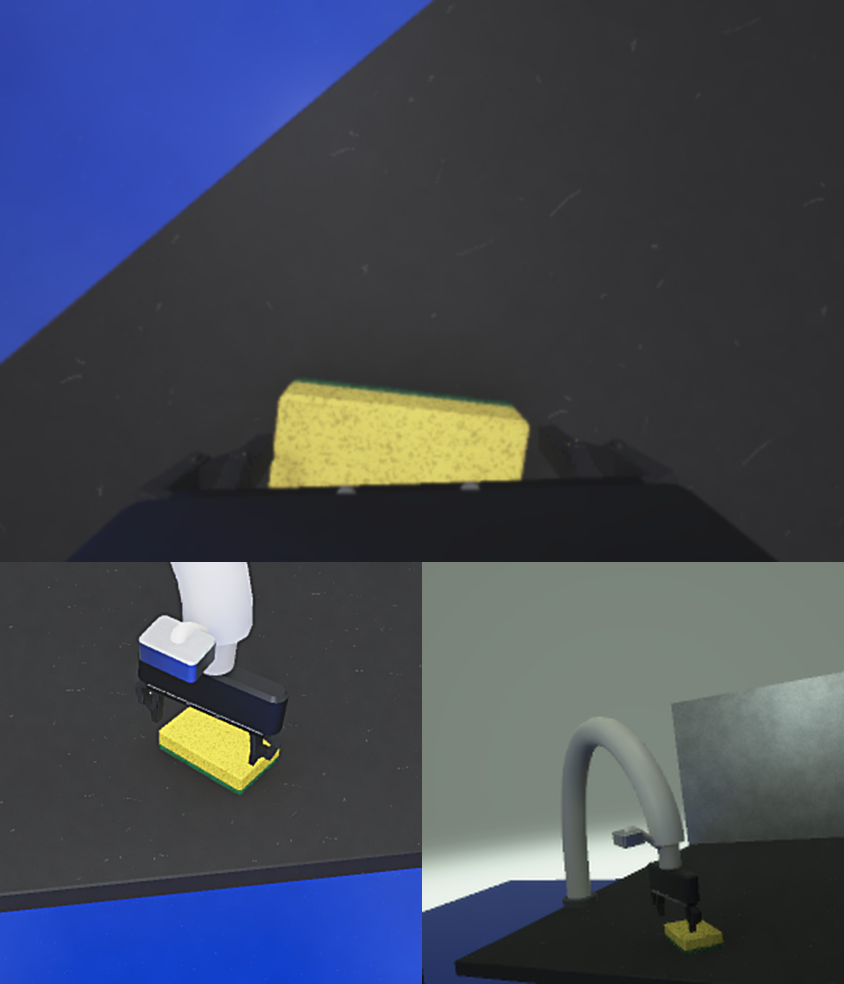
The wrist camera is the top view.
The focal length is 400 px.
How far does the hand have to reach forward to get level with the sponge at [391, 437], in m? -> ~0.014 m
